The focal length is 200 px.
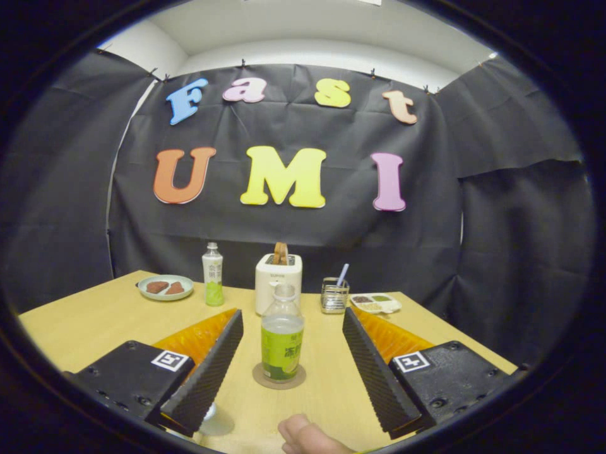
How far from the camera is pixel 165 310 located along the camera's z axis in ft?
1.456

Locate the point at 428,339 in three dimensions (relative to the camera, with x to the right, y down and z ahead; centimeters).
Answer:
(32.4, 32.4, 35.9)

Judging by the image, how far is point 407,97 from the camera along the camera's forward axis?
0.822 meters

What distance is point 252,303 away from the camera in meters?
0.596

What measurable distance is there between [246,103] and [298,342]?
3.534 ft

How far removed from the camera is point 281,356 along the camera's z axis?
0.238m

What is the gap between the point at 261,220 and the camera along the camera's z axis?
2.621ft

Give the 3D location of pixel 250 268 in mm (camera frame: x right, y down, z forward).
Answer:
(-213, 192, 790)

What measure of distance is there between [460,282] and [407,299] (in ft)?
1.363

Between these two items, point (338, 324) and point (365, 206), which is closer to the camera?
point (338, 324)

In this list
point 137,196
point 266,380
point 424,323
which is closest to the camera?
point 266,380

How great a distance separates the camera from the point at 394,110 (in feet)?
2.697

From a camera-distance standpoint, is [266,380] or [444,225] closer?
[266,380]

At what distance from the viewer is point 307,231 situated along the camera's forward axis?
0.809 meters

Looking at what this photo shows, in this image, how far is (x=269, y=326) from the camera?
0.801 feet

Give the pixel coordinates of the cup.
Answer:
(210, 412)

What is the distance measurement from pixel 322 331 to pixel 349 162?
0.743 metres

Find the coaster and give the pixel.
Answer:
[285,385]

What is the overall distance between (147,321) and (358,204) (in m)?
0.870
